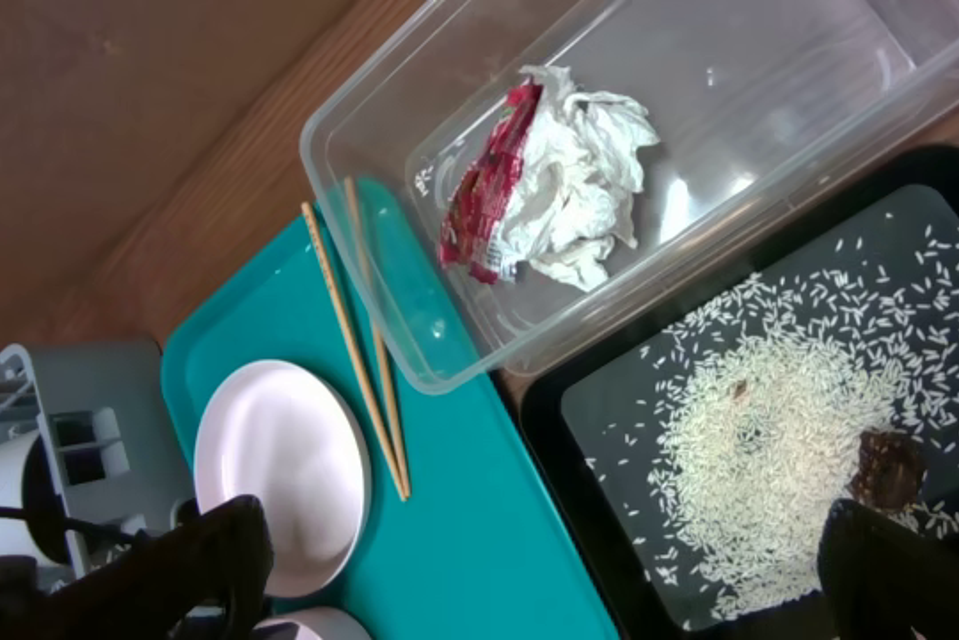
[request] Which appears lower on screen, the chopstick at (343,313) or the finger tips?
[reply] the finger tips
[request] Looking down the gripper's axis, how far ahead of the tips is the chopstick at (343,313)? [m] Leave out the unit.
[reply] 0.326
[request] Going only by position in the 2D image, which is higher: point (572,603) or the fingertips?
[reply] the fingertips
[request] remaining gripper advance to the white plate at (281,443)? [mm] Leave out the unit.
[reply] 316
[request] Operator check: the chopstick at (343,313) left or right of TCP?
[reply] left
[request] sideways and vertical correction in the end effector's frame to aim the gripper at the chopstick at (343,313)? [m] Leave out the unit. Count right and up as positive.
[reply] -0.153, -0.108
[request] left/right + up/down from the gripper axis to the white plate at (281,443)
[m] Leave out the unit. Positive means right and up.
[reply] -0.218, -0.222
